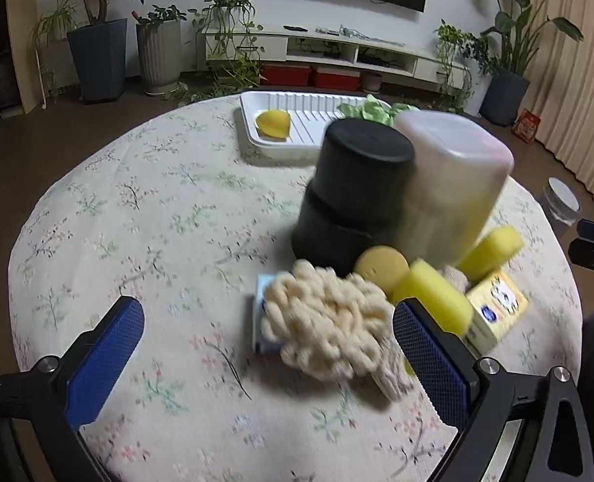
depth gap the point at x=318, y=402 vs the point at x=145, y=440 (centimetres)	4.0
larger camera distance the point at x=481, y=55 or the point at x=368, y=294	point at x=481, y=55
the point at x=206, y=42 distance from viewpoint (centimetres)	143.3
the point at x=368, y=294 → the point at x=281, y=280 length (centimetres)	5.3
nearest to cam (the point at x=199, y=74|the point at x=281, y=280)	point at x=281, y=280
